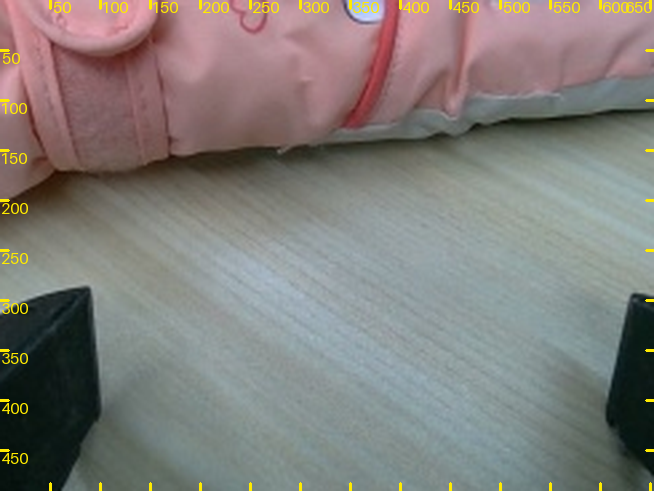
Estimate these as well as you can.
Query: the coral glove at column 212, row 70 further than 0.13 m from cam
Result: No.
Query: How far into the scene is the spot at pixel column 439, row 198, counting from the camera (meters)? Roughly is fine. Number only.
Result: 0.13
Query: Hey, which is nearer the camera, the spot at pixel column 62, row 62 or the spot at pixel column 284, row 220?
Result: spot at pixel column 62, row 62
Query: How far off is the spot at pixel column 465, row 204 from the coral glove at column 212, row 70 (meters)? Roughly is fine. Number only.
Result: 0.06
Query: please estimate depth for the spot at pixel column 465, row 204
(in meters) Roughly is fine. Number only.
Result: 0.13
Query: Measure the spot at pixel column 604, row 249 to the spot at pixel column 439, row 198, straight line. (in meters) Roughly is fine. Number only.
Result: 0.03
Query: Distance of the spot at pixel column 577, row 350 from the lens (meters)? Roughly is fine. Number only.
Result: 0.11
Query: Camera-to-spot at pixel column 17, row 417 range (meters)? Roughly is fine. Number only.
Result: 0.06
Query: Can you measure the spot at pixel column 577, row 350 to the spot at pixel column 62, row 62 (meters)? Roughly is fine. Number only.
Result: 0.11
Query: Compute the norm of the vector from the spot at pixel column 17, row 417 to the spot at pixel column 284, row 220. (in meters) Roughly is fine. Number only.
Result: 0.07
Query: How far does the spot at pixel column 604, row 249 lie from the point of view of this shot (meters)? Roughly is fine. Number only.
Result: 0.12
